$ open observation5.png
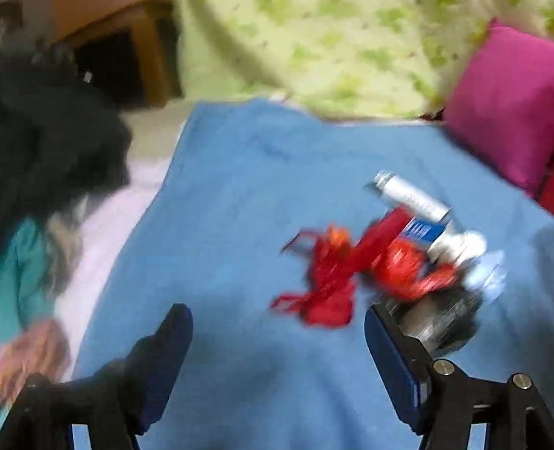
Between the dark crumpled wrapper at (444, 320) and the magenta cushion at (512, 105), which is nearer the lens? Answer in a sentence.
The dark crumpled wrapper is the nearer one.

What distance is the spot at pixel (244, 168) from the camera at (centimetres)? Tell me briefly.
58.2 centimeters.

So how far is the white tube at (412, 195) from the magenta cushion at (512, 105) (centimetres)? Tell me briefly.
Around 32.8 centimeters.

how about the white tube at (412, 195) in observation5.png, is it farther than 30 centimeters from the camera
yes

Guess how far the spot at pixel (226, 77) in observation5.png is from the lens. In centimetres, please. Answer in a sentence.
I'd estimate 95.5 centimeters.

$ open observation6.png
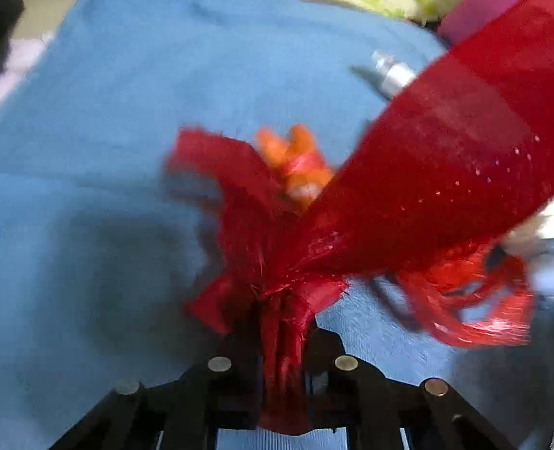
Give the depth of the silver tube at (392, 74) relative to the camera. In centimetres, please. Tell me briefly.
Roughly 21.9 centimeters.

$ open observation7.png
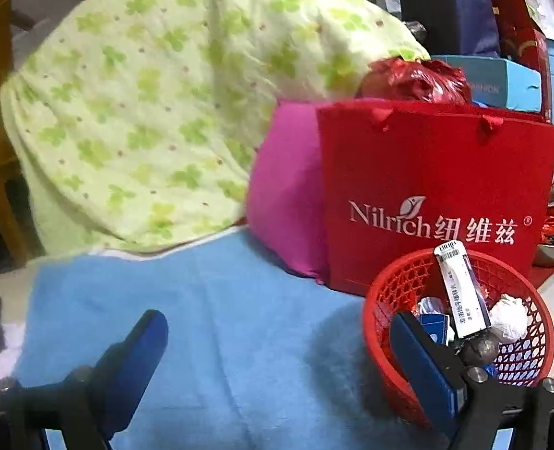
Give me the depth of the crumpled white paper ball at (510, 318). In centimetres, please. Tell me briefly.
Approximately 25.8 centimeters.

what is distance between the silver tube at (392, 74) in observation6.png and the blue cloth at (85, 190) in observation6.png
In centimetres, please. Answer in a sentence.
My estimate is 25.5 centimeters.

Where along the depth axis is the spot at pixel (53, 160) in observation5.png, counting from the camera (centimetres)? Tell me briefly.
Looks like 41.9 centimeters.

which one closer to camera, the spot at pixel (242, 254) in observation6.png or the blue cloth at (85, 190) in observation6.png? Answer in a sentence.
The spot at pixel (242, 254) in observation6.png sits closer.

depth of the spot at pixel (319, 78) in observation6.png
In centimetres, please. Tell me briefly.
Approximately 24.8 centimeters.

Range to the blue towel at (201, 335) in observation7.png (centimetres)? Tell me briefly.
49.1 centimeters from the camera.

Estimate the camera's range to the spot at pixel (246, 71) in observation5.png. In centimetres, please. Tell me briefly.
About 90.0 centimeters from the camera.

